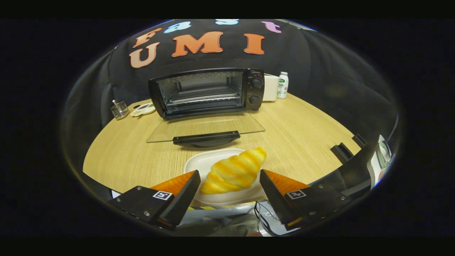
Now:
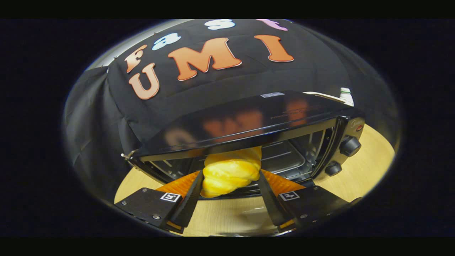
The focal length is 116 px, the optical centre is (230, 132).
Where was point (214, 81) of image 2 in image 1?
[198, 59]
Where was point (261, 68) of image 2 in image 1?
[235, 55]
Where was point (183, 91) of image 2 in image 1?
[170, 64]
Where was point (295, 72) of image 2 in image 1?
[261, 62]
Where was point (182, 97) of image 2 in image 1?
[169, 68]
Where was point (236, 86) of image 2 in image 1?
[212, 66]
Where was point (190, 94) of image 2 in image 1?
[176, 67]
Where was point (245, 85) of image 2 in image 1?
[220, 66]
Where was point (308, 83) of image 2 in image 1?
[270, 72]
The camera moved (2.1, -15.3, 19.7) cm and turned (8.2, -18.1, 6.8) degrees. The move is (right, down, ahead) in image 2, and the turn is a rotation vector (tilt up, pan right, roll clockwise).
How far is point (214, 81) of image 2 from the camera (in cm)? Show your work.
Match in image 1: (198, 59)
Lens distortion: too large to triangulate
Depth ~ 61.8 cm
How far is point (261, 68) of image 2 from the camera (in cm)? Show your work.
Match in image 1: (235, 55)
Lens distortion: too large to triangulate
Depth ~ 54.4 cm
